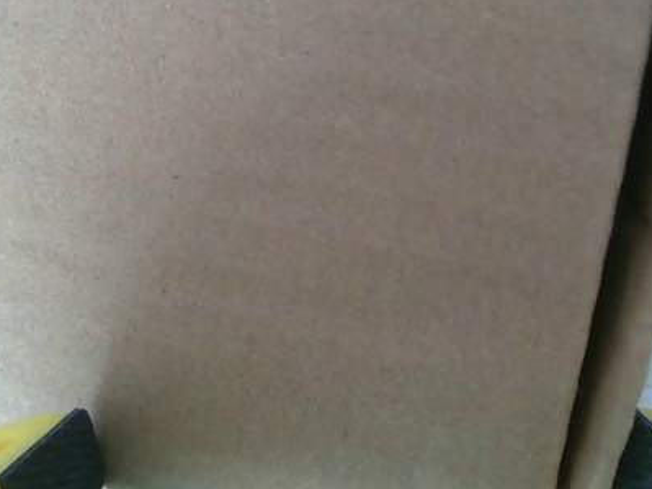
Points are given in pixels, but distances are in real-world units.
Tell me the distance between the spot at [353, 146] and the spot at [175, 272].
3.0 cm
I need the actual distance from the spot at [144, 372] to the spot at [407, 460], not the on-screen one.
3.8 cm
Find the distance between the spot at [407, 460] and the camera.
8.7 cm
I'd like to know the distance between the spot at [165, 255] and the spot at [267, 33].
3.2 cm
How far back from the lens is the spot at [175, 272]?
8.6 cm
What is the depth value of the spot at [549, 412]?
8.1 cm
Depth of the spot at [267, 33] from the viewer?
7.3 cm
